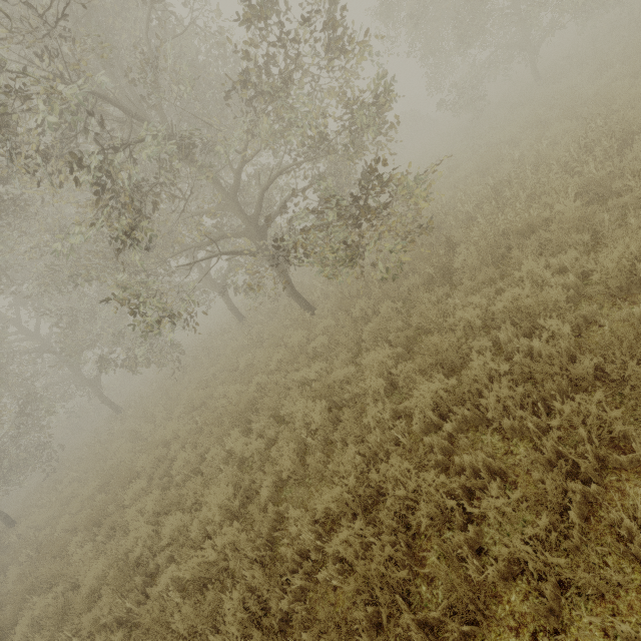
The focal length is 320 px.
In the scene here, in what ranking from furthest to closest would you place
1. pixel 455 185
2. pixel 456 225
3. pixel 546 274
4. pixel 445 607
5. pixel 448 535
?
pixel 455 185
pixel 456 225
pixel 546 274
pixel 448 535
pixel 445 607

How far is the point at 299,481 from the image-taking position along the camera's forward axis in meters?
5.34

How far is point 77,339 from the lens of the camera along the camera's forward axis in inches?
579

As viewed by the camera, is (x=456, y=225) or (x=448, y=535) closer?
(x=448, y=535)

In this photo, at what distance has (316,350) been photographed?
8.55 metres

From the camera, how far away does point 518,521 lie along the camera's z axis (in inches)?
124

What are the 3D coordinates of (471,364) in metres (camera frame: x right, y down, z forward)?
(2.07, 0.60, 4.41)

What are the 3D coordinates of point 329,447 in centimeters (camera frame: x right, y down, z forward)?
(15, 226, 571)

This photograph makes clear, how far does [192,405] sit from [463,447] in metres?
9.65

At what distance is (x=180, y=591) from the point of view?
5305mm

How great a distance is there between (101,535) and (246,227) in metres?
8.86

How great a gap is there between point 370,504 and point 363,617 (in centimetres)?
126

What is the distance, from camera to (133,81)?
686 centimetres

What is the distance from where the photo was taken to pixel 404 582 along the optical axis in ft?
10.6

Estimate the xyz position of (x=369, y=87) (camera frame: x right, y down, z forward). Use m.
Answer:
(1.05, -5.02, 6.91)

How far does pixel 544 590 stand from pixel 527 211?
6123mm

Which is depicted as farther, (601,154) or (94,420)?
(94,420)

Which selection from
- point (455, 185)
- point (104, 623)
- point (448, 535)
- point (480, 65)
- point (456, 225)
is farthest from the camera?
point (480, 65)

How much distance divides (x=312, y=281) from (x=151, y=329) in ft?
25.1

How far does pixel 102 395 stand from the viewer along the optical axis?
18.2 meters

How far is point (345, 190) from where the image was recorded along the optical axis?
11094 millimetres

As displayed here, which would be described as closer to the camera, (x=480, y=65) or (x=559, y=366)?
(x=559, y=366)

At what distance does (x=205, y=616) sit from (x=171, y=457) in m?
5.92
